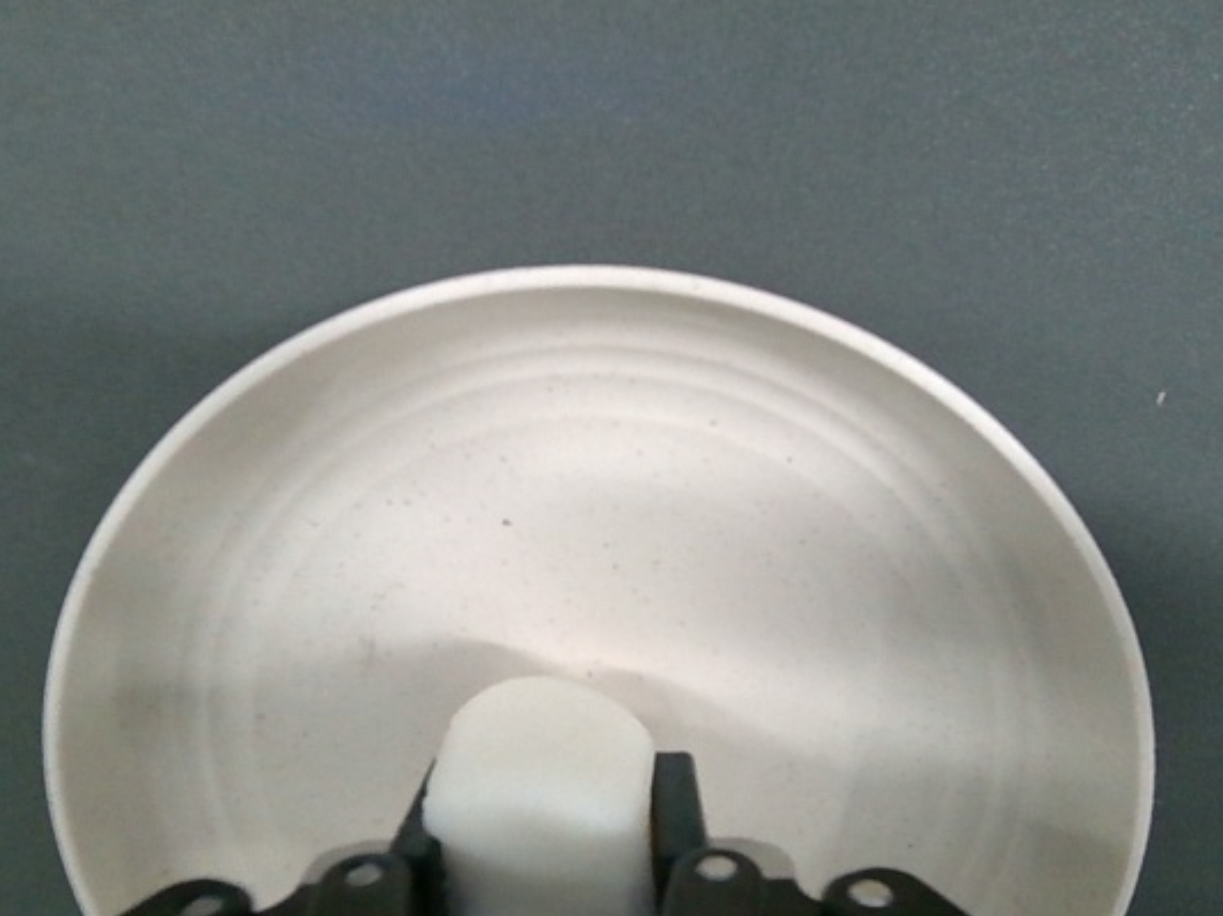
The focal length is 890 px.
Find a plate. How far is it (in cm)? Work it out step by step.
Location: (678, 494)
Edges: (77, 577), (1137, 645)
Apparent size = √((1137 − 77)² + (645 − 577)²) = 1062 px
Actual size ≈ 18.6 cm
Distance from the camera = focal length × actual size / apparent size = 890 × 18.6 / 1062 = 15.6 cm
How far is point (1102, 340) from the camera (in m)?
0.157
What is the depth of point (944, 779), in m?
0.176
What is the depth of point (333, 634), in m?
0.176
